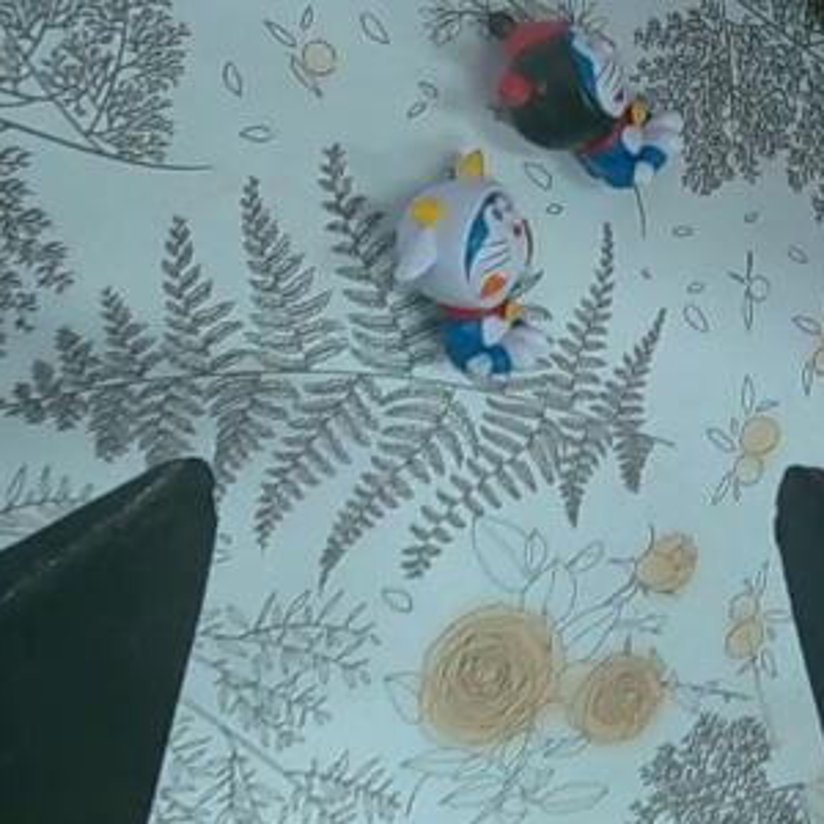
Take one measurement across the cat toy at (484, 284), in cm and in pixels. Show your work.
Actual size ~ 4.7 cm
Opposite edges: (423, 193), (536, 362)
Size in the image = sqrt((536 - 423)**2 + (362 - 193)**2) = 203 px
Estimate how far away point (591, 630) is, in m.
0.290
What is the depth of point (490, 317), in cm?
24.2
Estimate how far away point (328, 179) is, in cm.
23.9
